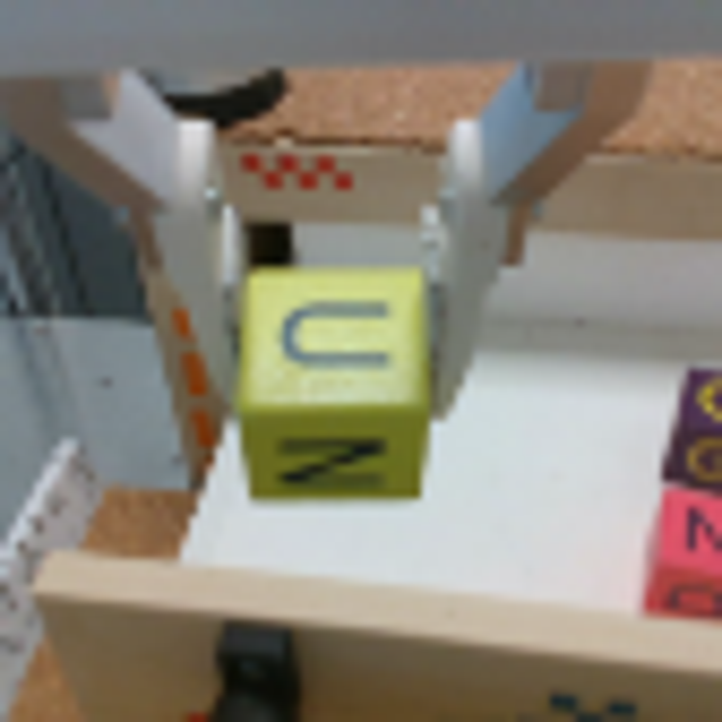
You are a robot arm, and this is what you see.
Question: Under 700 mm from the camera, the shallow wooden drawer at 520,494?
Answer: yes

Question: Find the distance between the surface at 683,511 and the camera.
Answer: about 327 mm

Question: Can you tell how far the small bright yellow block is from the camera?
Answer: about 188 mm

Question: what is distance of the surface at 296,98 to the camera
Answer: about 415 mm

